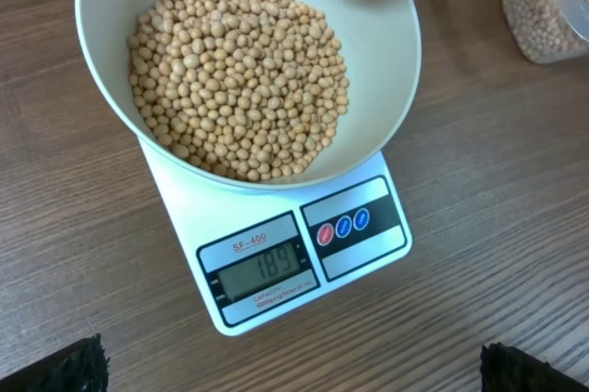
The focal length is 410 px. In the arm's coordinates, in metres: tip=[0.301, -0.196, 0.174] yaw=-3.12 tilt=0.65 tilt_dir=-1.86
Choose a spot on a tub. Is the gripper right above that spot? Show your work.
Tub: pixel (585, 25)
Going straight down, the gripper lands at: (241, 314)
Offset right in the image ≈ 0.240 m
Offset up in the image ≈ 0.207 m
Image right, in the arm's axes = (cos(yaw), sin(yaw)) = (cos(-3.12), sin(-3.12)) = (-1.000, -0.022)
Image up, in the arm's axes = (-sin(yaw), cos(yaw)) = (0.022, -1.000)
Move = offset right × image right + offset up × image up = 0.240 × (-1.000, -0.022) + 0.207 × (0.022, -1.000) = (-0.235, -0.212) m
Goal = tip + move = (0.301, -0.196) + (-0.235, -0.212) = (0.066, -0.408) m
Length of the move = √((-0.235)² + (-0.212)²) = 0.316 m
Lined up (within 0.02 m)? 0.316 ≥ 0.02, so no
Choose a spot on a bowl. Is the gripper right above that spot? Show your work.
Bowl: pixel (394, 69)
Going straight down, the gripper lands at: (241, 314)
Offset right in the image ≈ 0.076 m
Offset up in the image ≈ 0.139 m
Image right, in the arm's axes = (cos(yaw), sin(yaw)) = (cos(-3.12), sin(-3.12)) = (-1.000, -0.022)
Image up, in the arm's axes = (-sin(yaw), cos(yaw)) = (0.022, -1.000)
Move = offset right × image right + offset up × image up = 0.076 × (-1.000, -0.022) + 0.139 × (0.022, -1.000) = (-0.073, -0.141) m
Goal = tip + move = (0.301, -0.196) + (-0.073, -0.141) = (0.228, -0.337) m
Length of the move = √((-0.073)² + (-0.141)²) = 0.159 m
Lined up (within 0.02 m)? 0.159 ≥ 0.02, so no
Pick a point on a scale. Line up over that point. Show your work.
Scale: pixel (280, 275)
Going straight down, the gripper lands at: (241, 314)
Offset right in the image ≈ 0.025 m
Offset up in the image ≈ 0.024 m
Image right, in the arm's axes = (cos(yaw), sin(yaw)) = (cos(-3.12), sin(-3.12)) = (-1.000, -0.022)
Image up, in the arm's axes = (-sin(yaw), cos(yaw)) = (0.022, -1.000)
Move = offset right × image right + offset up × image up = 0.025 × (-1.000, -0.022) + 0.024 × (0.022, -1.000) = (-0.024, -0.025) m
Goal = tip + move = (0.301, -0.196) + (-0.024, -0.025) = (0.277, -0.221) m
Length of the move = √((-0.024)² + (-0.025)²) = 0.035 m
Lined up before the move (within 0.02 m)? 0.035 ≥ 0.02, so no
